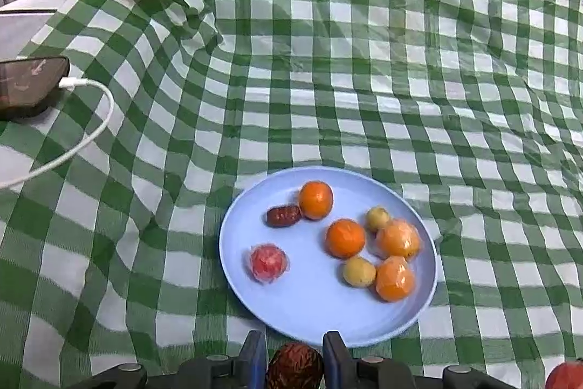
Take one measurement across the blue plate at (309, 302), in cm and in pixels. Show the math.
Physical span: about 19.6 cm
Opposite edges: (225, 215), (431, 298)
Span in pixels = sqrt((431 - 225)^2 + (298 - 215)^2) = 222 px
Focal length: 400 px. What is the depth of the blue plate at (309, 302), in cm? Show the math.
Distance = focal length * physical span / span in pixels = 400 * 19.6 / 222 = 35.3 cm
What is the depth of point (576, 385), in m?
0.15
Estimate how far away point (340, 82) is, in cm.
56.0
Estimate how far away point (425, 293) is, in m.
0.33
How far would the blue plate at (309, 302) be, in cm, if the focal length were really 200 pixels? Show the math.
Distance = focal length * physical span / span in pixels = 200 * 19.6 / 222 = 17.7 cm
